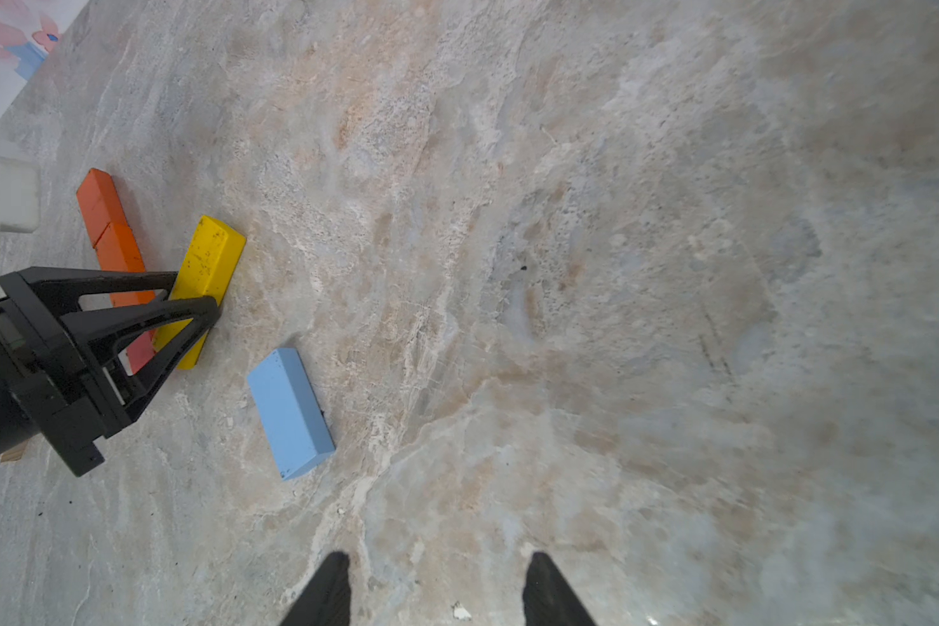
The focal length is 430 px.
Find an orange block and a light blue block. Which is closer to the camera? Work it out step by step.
Orange block: at (101, 210), depth ≈ 33.8 cm
Light blue block: at (297, 432), depth ≈ 22.3 cm
Compare the depths: 22.3 < 33.8
Closer: light blue block
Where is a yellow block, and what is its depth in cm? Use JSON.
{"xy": [216, 246], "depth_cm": 26.8}
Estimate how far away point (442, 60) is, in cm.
21.8
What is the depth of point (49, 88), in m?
0.439
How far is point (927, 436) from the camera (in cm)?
12.6
